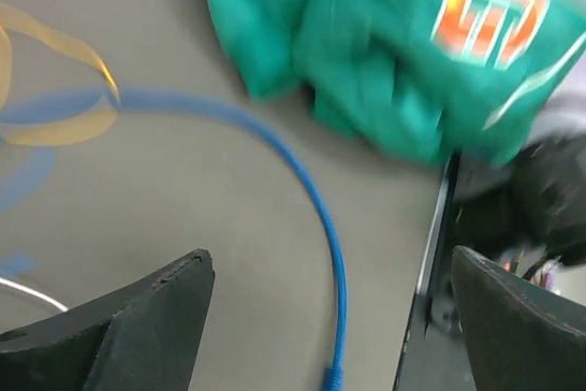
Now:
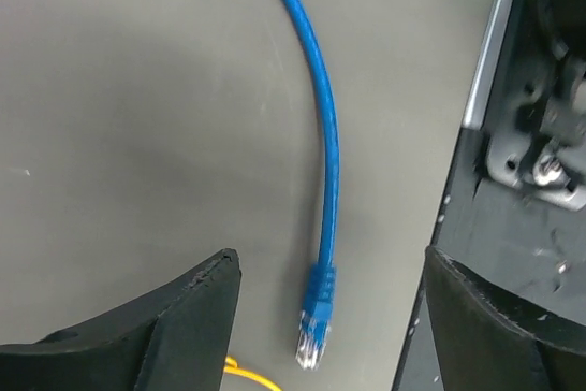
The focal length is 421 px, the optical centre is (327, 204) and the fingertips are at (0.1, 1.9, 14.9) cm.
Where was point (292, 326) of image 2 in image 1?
out of view
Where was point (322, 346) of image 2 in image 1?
out of view
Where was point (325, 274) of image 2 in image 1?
[337, 373]
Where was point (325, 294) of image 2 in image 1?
[336, 387]
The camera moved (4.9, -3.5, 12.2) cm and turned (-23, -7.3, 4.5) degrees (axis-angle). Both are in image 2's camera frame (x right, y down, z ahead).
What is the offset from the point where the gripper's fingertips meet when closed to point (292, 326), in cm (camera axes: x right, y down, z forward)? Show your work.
Same point in image 1: out of view, so can't triangulate
Depth ≈ 18.0 cm
Right of the camera = (x - centre x) × depth / focal length = (292 - 327) × 18.0 / 421 = -1.5 cm
Down from the camera = (y - centre y) × depth / focal length = (326 - 204) × 18.0 / 421 = 5.2 cm
From the fingertips = (right, down, depth) - fingertips = (-1.5, 5.2, 18.0) - (0.1, 1.9, 14.9) = (-1.6, 3.3, 3.1) cm
Between the fingers? no
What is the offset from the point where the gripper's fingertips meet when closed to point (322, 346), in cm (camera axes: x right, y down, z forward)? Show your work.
Same point in image 1: out of view, so can't triangulate
Depth ≈ 18.2 cm
Right of the camera = (x - centre x) × depth / focal length = (322 - 327) × 18.2 / 421 = -0.2 cm
Down from the camera = (y - centre y) × depth / focal length = (346 - 204) × 18.2 / 421 = 6.1 cm
From the fingertips = (right, down, depth) - fingertips = (-0.2, 6.1, 18.2) - (0.1, 1.9, 14.9) = (-0.3, 4.2, 3.3) cm
Between the fingers? no
